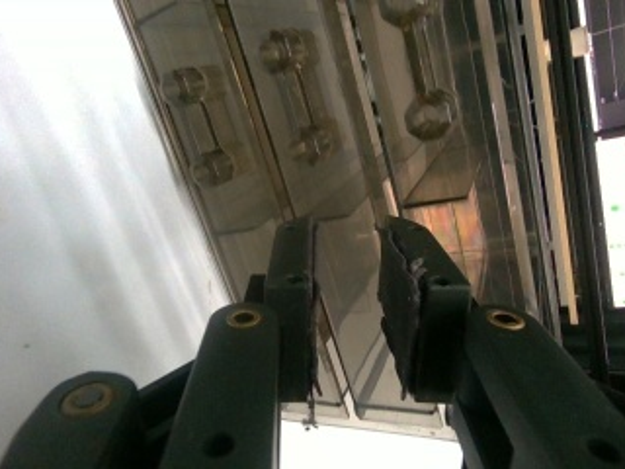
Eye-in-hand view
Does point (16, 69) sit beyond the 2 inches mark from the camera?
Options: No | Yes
Yes
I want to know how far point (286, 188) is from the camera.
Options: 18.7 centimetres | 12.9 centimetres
12.9 centimetres
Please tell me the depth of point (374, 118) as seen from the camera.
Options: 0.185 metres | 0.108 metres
0.108 metres
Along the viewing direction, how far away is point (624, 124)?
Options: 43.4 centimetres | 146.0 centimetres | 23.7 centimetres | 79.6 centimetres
146.0 centimetres
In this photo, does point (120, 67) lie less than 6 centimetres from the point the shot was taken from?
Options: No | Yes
No
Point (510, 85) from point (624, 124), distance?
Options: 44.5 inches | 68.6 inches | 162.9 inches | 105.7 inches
68.6 inches
